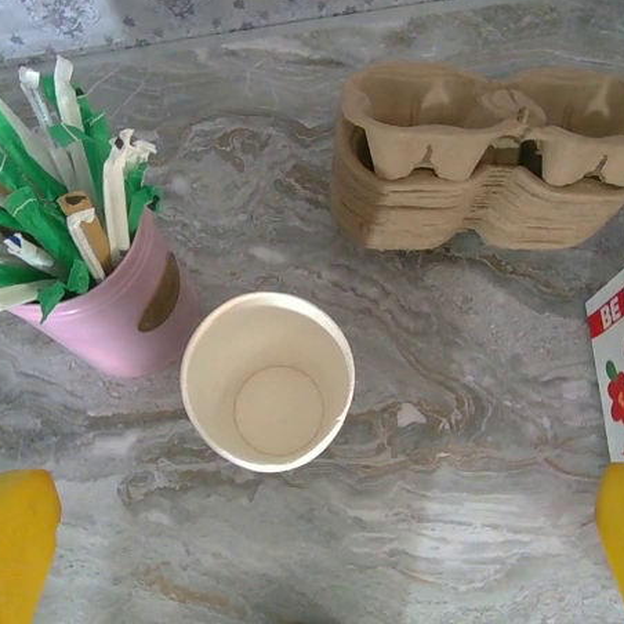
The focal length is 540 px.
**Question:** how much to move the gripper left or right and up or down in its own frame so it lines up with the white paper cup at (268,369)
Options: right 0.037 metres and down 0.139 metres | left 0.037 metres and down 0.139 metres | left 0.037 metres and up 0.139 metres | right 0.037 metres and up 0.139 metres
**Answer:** left 0.037 metres and down 0.139 metres

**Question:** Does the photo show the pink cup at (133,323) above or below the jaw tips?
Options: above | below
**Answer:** above

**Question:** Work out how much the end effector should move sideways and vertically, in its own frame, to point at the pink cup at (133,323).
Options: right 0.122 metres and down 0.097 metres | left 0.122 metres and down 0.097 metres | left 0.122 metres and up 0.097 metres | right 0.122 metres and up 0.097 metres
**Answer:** left 0.122 metres and down 0.097 metres

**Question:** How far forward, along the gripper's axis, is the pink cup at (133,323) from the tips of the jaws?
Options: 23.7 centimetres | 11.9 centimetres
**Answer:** 23.7 centimetres

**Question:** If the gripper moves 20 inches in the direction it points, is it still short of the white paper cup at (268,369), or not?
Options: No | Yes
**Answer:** No

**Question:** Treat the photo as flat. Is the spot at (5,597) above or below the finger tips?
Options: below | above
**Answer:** below

